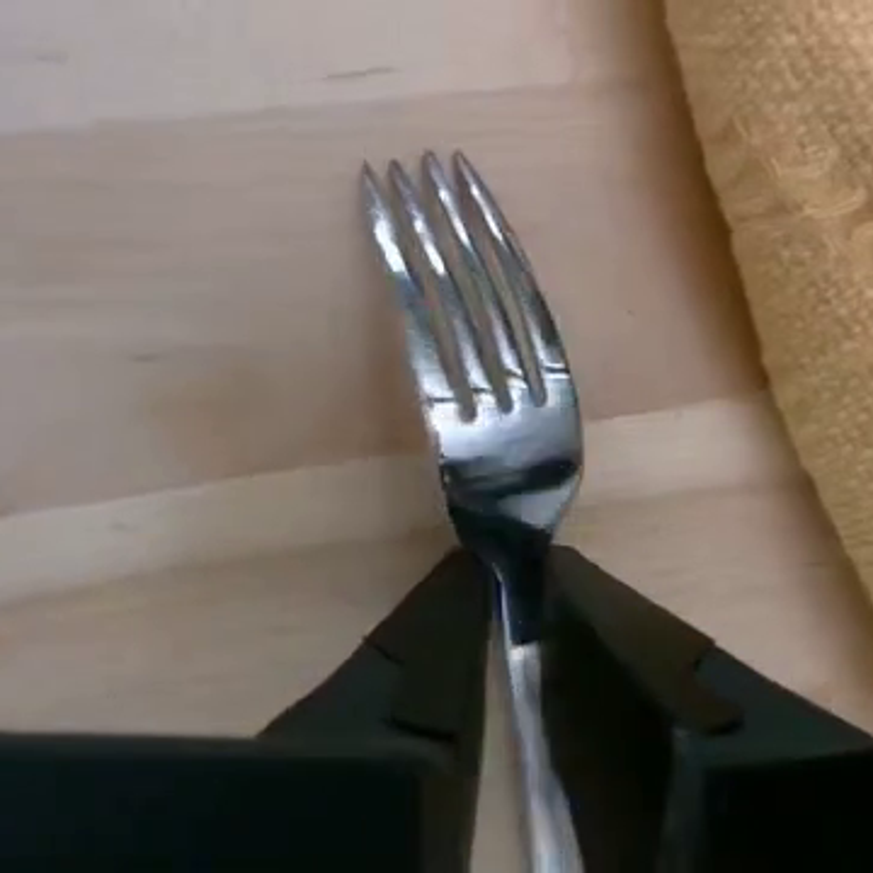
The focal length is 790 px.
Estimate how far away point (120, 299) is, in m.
0.101
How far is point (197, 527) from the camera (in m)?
0.102
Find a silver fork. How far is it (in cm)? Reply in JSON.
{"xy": [483, 340], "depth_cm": 10.4}
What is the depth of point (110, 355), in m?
0.101
